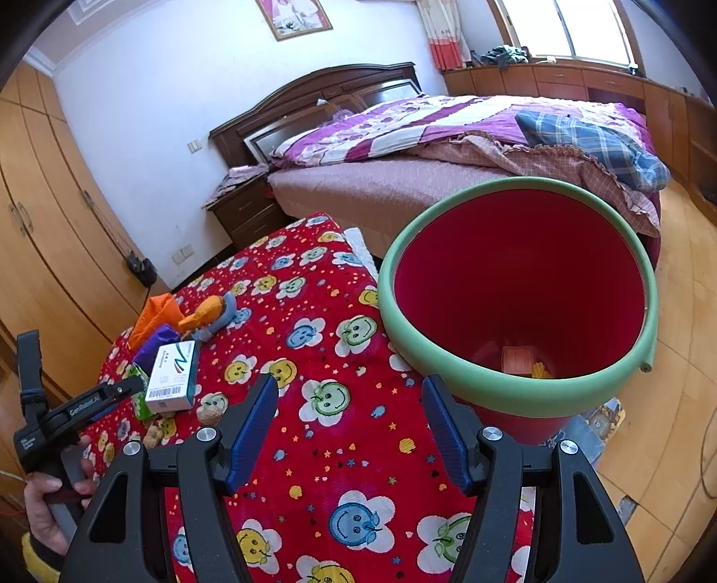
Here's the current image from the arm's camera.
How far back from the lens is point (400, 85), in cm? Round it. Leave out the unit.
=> 202
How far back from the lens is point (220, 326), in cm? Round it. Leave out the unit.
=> 30
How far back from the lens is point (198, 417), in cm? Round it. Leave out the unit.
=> 21
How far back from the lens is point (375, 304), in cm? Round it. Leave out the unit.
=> 23
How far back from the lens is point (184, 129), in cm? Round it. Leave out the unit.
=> 141
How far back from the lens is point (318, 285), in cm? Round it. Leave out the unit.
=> 28
